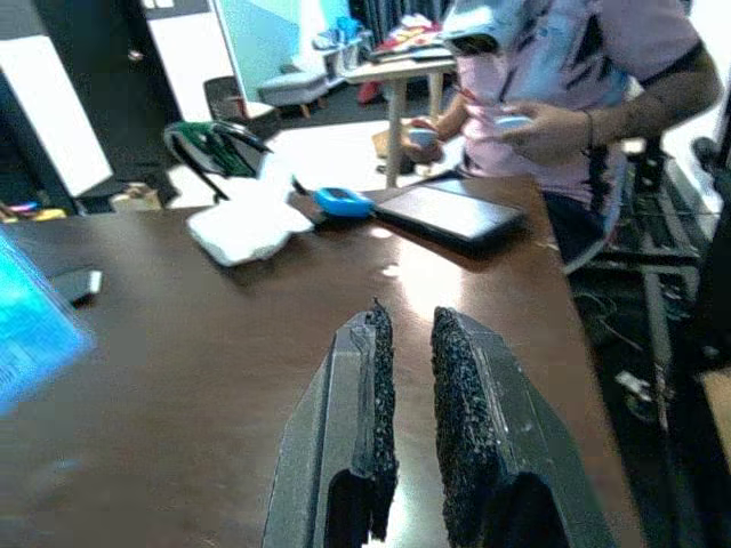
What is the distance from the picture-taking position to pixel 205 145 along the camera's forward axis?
1080 millimetres

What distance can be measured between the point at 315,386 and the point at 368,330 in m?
0.017

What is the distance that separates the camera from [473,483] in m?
0.070

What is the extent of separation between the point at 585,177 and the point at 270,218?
1.825 feet

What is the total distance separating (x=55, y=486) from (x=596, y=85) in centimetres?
91.4

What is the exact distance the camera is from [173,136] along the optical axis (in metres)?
1.176

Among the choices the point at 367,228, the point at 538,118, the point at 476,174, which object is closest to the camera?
the point at 367,228

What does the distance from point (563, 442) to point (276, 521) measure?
0.044 m

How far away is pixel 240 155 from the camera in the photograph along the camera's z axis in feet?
3.380

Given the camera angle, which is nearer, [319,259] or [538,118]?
[319,259]

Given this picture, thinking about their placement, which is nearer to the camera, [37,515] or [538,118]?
[37,515]

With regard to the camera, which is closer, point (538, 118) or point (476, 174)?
point (538, 118)

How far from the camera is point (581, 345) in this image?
11.53 inches

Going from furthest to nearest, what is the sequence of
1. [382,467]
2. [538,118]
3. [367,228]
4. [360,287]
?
[538,118] > [367,228] > [360,287] > [382,467]

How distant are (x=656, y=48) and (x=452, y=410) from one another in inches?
34.70

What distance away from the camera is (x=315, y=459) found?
0.222 ft

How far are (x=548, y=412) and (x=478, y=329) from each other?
24 millimetres

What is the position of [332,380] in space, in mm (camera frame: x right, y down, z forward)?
(-6, 20, 80)

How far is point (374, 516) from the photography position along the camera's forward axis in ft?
0.228

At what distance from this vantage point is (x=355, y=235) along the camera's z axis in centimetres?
49.1

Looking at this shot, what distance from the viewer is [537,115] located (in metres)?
0.721

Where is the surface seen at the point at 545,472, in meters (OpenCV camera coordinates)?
(0.025, 0.029, 0.065)

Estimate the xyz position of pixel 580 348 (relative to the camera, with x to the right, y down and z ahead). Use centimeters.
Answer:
(13.5, 5.2, 29.1)
